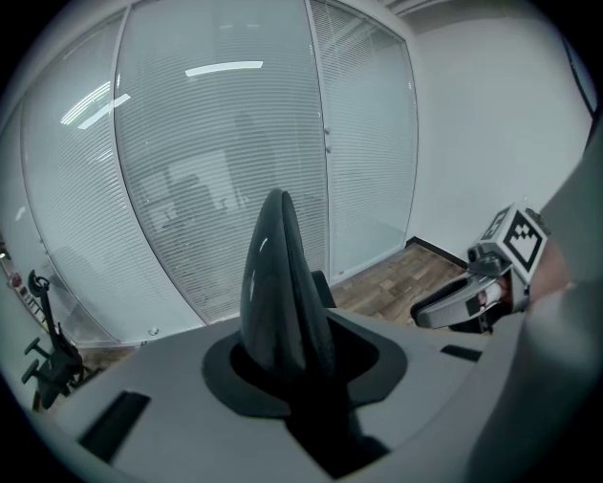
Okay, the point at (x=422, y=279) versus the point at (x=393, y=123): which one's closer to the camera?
The point at (x=393, y=123).
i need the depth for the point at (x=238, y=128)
0.595m.
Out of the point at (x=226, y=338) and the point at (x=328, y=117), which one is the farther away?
The point at (x=328, y=117).
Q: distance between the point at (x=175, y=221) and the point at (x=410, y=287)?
1.881m.
